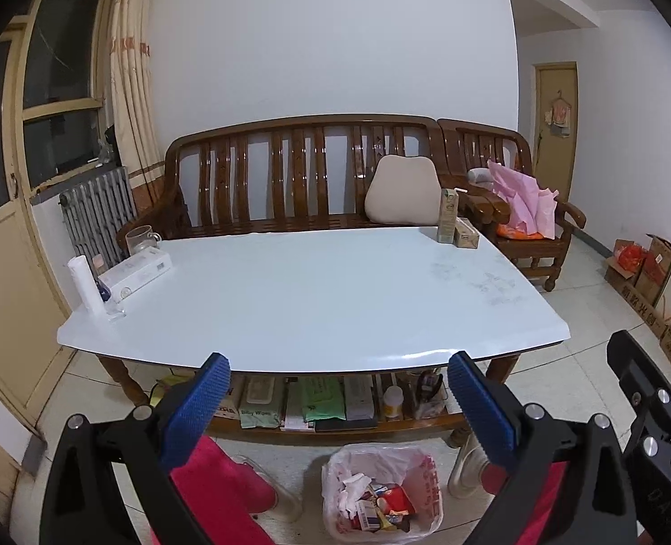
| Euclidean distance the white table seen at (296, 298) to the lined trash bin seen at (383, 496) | 54.0cm |
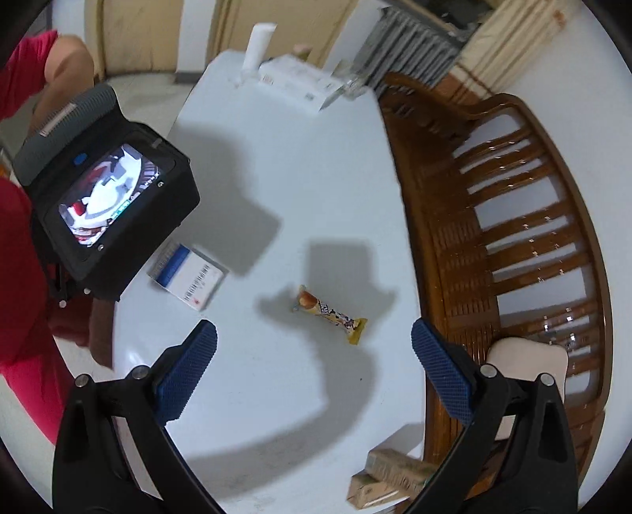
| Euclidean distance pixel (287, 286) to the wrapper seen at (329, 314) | 6.8cm |
